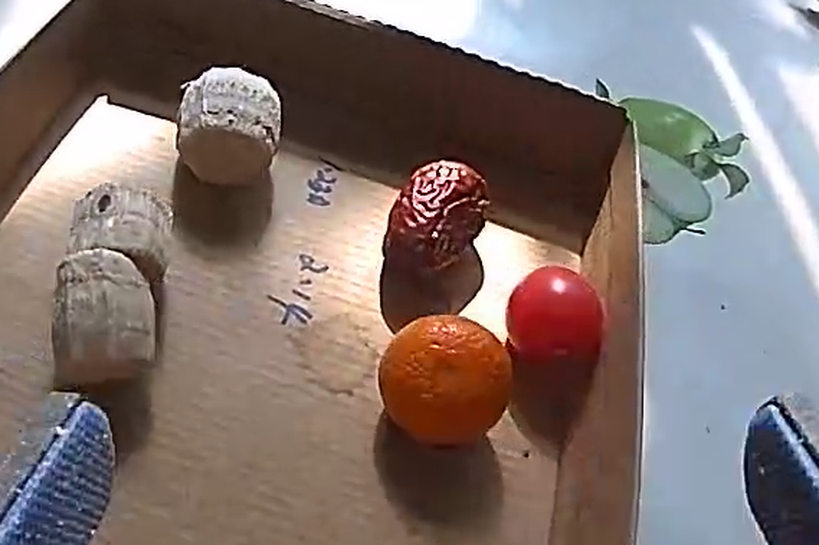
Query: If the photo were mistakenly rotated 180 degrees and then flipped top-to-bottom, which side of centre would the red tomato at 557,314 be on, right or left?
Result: left
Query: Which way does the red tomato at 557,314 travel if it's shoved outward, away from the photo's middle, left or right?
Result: right
